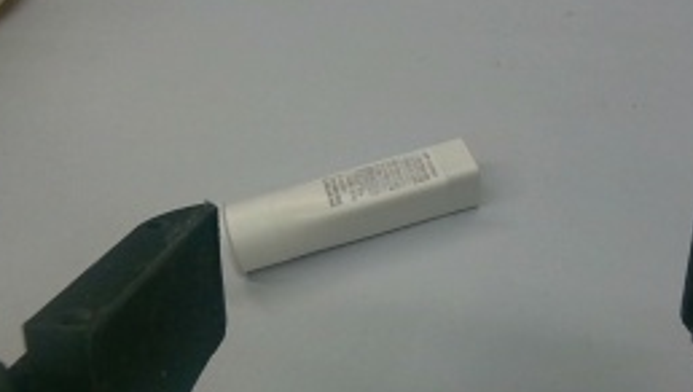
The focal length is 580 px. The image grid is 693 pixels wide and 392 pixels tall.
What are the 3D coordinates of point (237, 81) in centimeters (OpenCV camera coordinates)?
(-5.2, -5.5, 28.8)

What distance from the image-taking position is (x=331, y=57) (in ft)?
0.94

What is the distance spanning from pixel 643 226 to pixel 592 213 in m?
0.02

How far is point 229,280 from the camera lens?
20.9 centimetres

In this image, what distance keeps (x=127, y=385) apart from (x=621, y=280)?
155 millimetres

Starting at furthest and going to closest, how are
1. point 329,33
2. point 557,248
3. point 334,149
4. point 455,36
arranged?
1. point 329,33
2. point 455,36
3. point 334,149
4. point 557,248

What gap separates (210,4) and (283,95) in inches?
4.23

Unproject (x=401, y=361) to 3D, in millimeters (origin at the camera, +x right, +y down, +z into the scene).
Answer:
(17, 50, 176)

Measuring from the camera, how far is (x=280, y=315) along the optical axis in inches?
7.69

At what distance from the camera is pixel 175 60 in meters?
0.31

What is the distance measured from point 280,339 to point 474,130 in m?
0.11

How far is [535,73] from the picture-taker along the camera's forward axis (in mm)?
249

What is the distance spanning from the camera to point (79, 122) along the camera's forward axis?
0.955 feet

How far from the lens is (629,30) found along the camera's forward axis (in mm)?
256

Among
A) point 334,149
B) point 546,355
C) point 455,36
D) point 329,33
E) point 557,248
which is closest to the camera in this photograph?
point 546,355

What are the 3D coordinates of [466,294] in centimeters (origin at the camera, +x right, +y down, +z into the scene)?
(3.9, 3.2, 18.6)

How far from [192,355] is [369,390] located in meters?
0.10

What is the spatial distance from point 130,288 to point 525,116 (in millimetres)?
193

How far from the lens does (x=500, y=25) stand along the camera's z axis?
277 millimetres

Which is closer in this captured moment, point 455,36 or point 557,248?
point 557,248

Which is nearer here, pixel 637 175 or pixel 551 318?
pixel 551 318

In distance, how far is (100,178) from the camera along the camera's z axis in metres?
0.26
